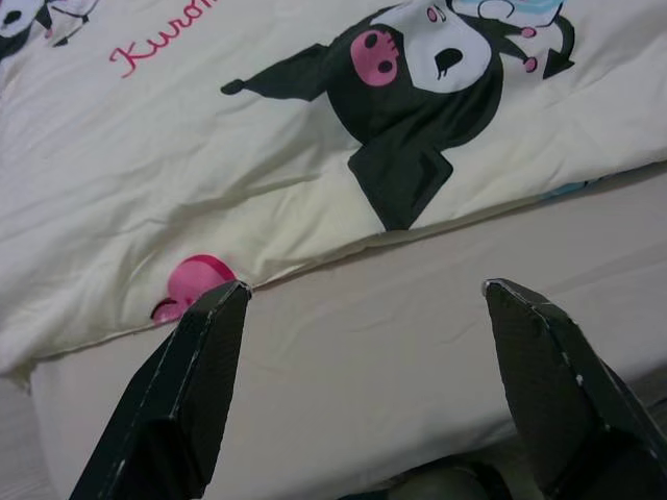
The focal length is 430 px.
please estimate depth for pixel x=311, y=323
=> About 11.1 in from the camera.
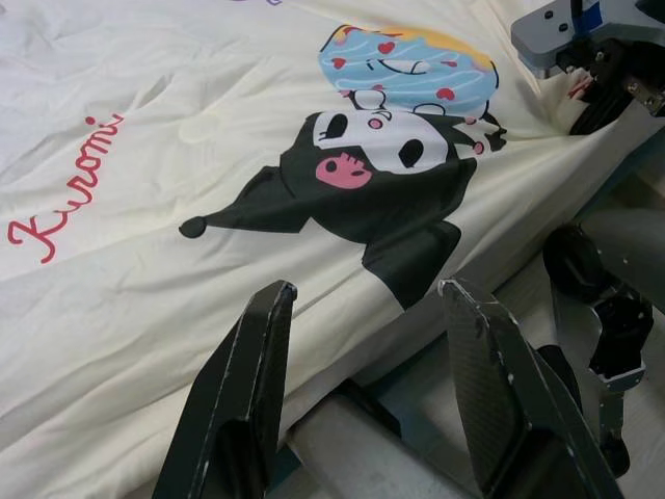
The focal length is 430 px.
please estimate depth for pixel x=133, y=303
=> About 11.2 in from the camera.
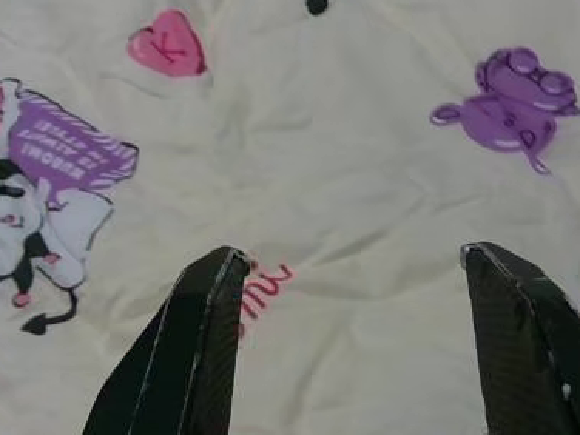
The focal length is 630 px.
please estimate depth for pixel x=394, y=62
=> About 19.3 in from the camera.
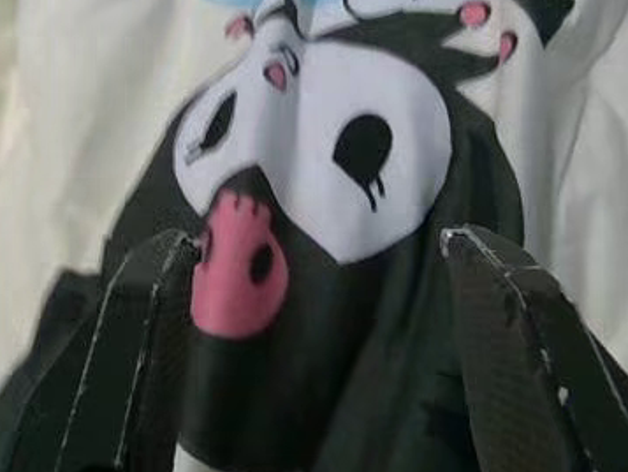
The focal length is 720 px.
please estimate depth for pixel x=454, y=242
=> About 4.6 in from the camera.
